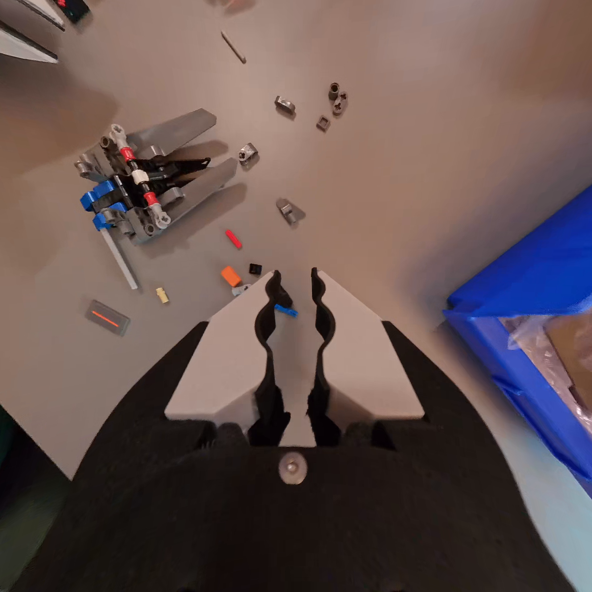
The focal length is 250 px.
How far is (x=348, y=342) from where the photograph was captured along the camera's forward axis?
0.085 metres

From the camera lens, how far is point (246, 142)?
0.620ft

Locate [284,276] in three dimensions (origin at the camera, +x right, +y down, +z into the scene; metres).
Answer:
(-0.010, -0.015, 0.199)

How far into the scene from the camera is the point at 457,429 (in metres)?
0.060

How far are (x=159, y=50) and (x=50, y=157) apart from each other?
116 millimetres

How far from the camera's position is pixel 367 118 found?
18.6 cm

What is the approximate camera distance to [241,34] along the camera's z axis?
0.180 m

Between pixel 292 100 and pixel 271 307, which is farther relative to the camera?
pixel 292 100

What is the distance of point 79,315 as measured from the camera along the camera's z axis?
8.02 inches

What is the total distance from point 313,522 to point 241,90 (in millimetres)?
242

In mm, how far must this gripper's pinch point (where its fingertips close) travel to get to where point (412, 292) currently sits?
105

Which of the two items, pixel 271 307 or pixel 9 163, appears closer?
pixel 271 307

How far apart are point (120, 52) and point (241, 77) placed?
9.0 centimetres

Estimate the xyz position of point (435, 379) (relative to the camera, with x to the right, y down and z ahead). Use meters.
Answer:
(0.041, 0.024, 0.072)

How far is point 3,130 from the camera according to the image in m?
0.188

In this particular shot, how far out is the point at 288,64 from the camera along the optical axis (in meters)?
0.183

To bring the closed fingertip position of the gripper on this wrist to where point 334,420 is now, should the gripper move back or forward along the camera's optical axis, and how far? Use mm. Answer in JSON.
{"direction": "back", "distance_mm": 77}

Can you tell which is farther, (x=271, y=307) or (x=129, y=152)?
(x=129, y=152)

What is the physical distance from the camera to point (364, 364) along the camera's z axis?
0.077 m

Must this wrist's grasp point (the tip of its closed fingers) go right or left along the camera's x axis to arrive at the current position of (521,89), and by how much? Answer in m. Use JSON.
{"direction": "right", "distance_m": 0.165}

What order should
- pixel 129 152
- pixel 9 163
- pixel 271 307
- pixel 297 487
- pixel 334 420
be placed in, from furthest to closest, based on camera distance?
1. pixel 9 163
2. pixel 129 152
3. pixel 271 307
4. pixel 334 420
5. pixel 297 487

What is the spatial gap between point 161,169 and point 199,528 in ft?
0.660

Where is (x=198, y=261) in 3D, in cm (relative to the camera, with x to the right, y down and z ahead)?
(-7.8, -2.7, 19.9)

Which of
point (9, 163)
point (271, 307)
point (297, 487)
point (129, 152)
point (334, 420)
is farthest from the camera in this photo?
point (9, 163)

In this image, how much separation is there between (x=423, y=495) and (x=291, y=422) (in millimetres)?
183

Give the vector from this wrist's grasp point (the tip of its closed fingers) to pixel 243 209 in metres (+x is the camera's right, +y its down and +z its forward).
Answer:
(-0.041, -0.053, 0.042)

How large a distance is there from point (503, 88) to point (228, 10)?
208 mm
